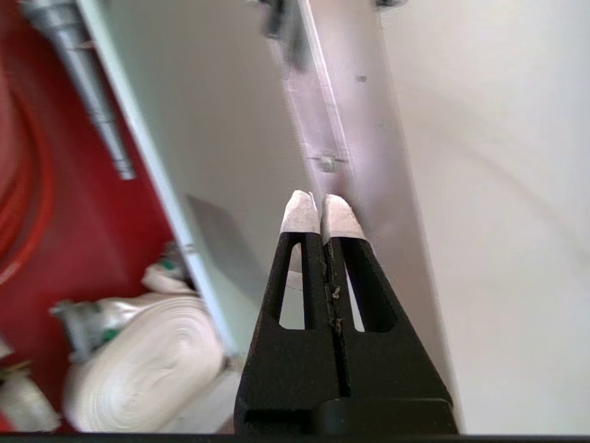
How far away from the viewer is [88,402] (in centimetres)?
60.5

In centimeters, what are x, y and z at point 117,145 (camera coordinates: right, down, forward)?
(-29.7, -12.6, 65.3)

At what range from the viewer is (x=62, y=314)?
0.615 meters

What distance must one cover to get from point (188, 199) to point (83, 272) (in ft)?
0.885

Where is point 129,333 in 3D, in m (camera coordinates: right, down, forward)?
(-0.278, 0.188, 0.656)

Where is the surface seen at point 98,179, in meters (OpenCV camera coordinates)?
(-0.359, -0.076, 0.714)

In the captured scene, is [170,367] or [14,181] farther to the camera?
[170,367]

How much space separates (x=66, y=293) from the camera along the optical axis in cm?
68.1

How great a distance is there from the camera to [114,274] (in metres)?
0.744

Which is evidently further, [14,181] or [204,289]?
[204,289]

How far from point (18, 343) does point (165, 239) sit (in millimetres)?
307

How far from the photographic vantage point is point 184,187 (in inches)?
23.55

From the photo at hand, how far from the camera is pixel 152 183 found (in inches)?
30.75

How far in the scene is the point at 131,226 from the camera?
30.19 inches

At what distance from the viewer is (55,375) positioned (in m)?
0.654

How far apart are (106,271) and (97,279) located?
21 mm

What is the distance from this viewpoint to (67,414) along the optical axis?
60.8cm

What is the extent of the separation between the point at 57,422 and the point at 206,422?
0.241 m

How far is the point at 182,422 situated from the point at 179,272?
0.264m

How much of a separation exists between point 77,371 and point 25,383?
0.278 feet
